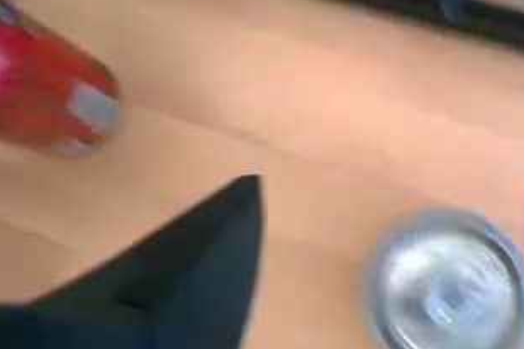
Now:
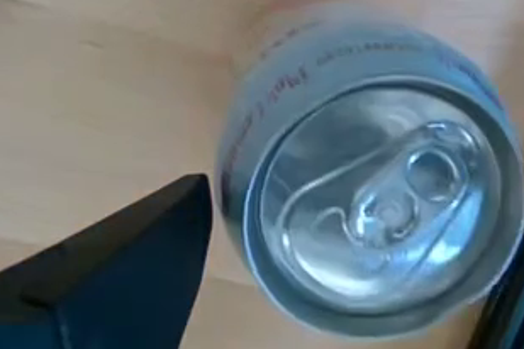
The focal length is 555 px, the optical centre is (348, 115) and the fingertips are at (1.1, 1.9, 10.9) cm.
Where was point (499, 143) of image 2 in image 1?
[504, 256]
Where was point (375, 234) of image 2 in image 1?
[445, 314]
